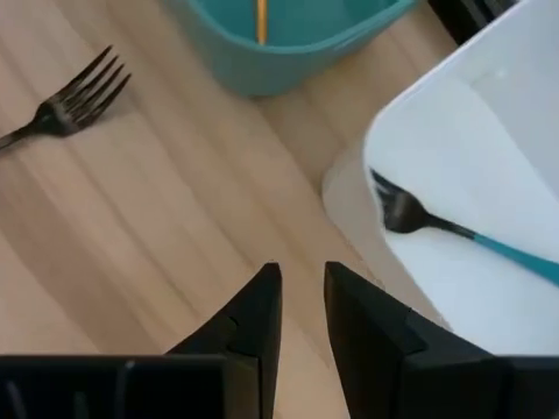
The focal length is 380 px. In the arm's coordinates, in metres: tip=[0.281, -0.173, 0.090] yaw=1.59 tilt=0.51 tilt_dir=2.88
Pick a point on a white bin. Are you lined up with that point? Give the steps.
White bin: pixel (553, 128)
Going straight down, the gripper lands at: (263, 268)
Offset right in the picture ≈ 0.161 m
Offset up in the picture ≈ 0.077 m
Picture right, in the arm's axes = (cos(yaw), sin(yaw)) = (cos(1.59), sin(1.59)) = (-0.019, 1.000)
Picture up, in the arm's axes = (-sin(yaw), cos(yaw)) = (-1.000, -0.019)
Move = offset right × picture right + offset up × picture up = 0.161 × (-0.019, 1.000) + 0.077 × (-1.000, -0.019) = (-0.080, 0.160) m
New position = tip + move = (0.281, -0.173) + (-0.080, 0.160) = (0.201, -0.013) m
Distance to move = √((-0.080)² + 0.160²) = 0.179 m
Lined up (within 0.02 m)? 0.179 ≥ 0.02, so no
